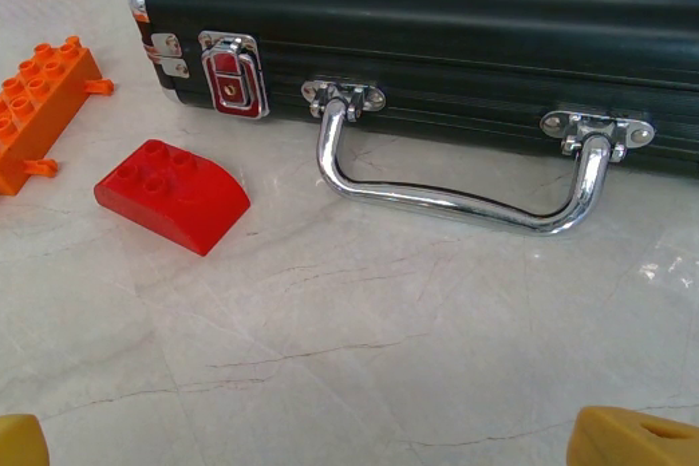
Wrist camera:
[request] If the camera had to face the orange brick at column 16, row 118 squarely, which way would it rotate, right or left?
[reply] left
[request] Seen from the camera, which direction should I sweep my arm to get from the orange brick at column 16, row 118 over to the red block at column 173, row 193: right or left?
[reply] right
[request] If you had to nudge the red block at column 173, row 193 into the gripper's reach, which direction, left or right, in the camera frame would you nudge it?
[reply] right
